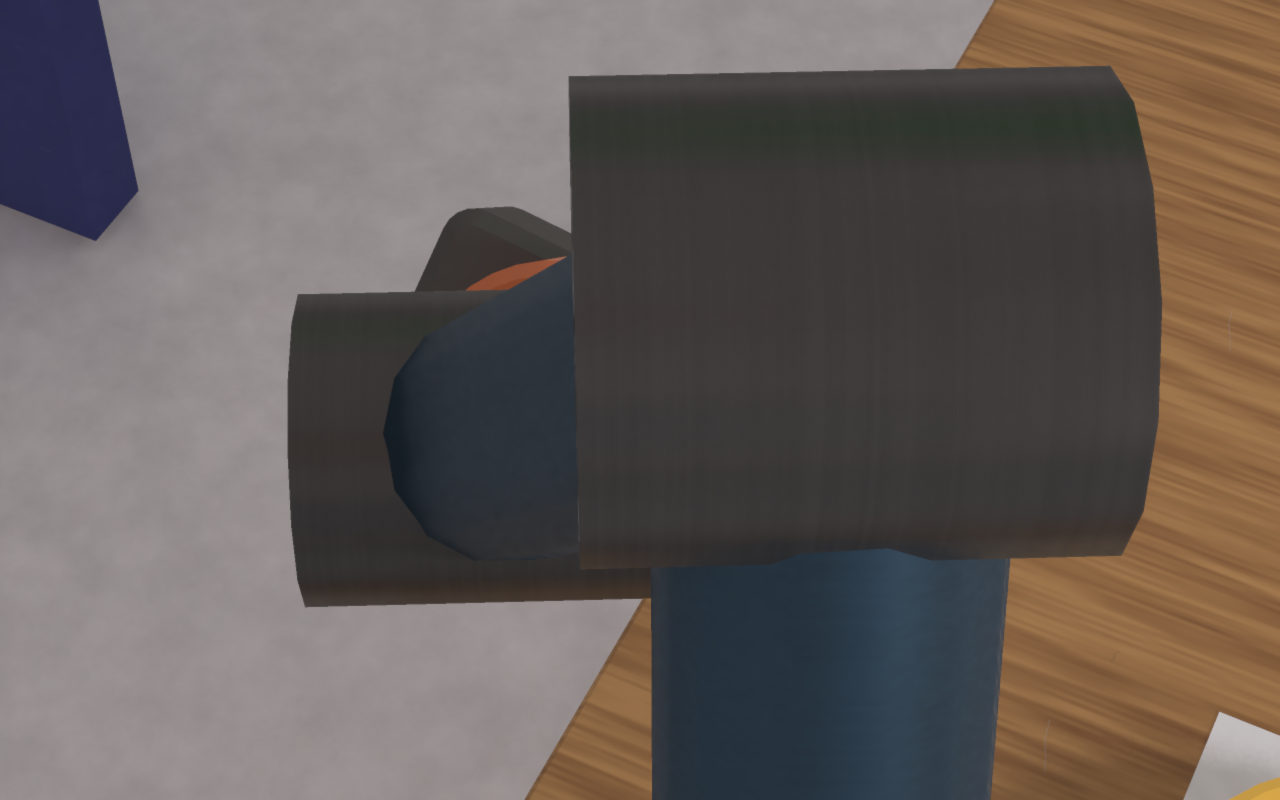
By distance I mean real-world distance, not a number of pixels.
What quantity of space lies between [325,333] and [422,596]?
0.050 meters

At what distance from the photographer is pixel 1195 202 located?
0.911 metres

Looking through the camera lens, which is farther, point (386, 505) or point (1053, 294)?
point (386, 505)

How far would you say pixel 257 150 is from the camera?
2.235 metres

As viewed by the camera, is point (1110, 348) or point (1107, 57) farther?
point (1107, 57)

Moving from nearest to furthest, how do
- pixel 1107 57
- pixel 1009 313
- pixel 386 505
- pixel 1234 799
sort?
1. pixel 1009 313
2. pixel 386 505
3. pixel 1234 799
4. pixel 1107 57

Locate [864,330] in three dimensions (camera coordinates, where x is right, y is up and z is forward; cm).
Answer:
(2.4, 0.7, 26.4)

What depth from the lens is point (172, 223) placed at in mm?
2178

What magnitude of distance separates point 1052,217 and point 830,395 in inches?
1.19

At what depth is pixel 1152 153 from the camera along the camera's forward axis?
3.041ft

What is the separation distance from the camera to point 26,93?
2045mm

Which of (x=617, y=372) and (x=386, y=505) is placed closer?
(x=617, y=372)

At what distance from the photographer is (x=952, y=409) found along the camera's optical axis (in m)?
0.266

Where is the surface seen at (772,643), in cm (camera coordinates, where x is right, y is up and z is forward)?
(1.5, -2.8, 29.1)

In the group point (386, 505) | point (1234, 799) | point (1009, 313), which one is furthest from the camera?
point (1234, 799)

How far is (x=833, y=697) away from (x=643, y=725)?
0.482 metres

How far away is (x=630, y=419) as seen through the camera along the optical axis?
0.870 feet

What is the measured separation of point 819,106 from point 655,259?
0.089 feet

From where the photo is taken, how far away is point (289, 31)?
2333mm

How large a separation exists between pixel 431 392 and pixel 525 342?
56 millimetres

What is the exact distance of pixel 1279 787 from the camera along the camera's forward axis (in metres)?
0.713

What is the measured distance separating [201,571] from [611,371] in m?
1.720

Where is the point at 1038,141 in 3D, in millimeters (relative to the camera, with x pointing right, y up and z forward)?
(43, 28, 271)
